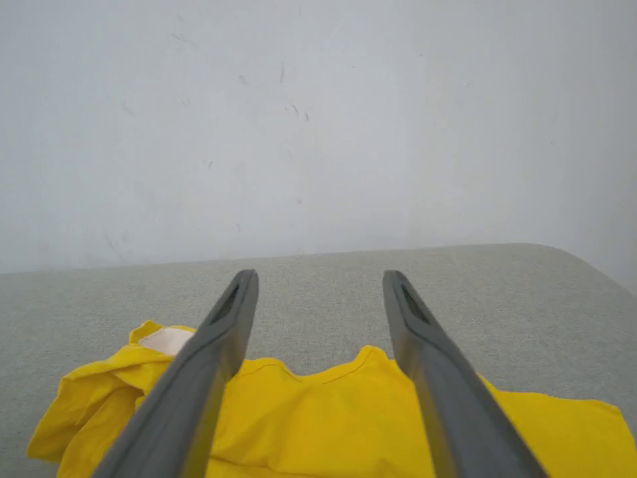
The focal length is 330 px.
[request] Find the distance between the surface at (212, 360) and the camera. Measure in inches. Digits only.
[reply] 3.0
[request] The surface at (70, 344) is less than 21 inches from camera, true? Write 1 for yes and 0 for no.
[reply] 1
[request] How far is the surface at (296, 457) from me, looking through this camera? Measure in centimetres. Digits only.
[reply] 21.0
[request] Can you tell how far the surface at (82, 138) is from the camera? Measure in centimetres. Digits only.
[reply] 56.6
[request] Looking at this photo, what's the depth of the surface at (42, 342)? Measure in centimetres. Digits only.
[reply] 34.6
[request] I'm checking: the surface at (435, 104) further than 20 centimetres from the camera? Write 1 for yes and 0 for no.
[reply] 1
